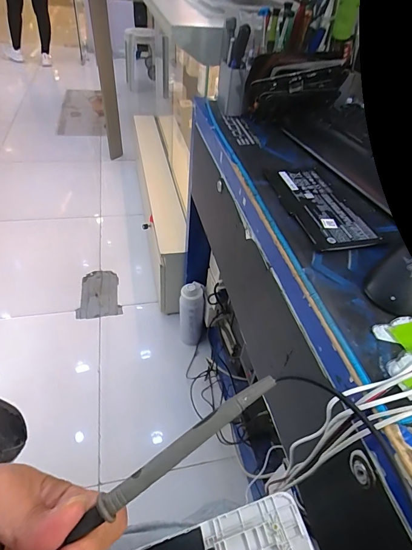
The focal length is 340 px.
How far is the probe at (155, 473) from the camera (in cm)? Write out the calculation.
Endpoints: (60, 548), (268, 376)
Physical size ≈ 14.2 cm
Apparent size = √((268 − 60)² + (548 − 376)²) = 270 px
Depth = focal length × physical size ÷ apparent size = 340 × 14.2 ÷ 270 = 17.9 cm
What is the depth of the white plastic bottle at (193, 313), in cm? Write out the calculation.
Endpoints: (191, 282), (191, 346)
Physical size ≈ 21.2 cm
Apparent size = 346 − 282 = 64 px
Depth = focal length × physical size ÷ apparent size = 340 × 21.2 ÷ 64 = 112.6 cm
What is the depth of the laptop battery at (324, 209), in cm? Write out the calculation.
Endpoints: (265, 173), (381, 239)
Physical size ≈ 18.0 cm
Apparent size = √((381 − 265)² + (239 − 173)²) = 133 px
Depth = focal length × physical size ÷ apparent size = 340 × 18.0 ÷ 133 = 46.0 cm
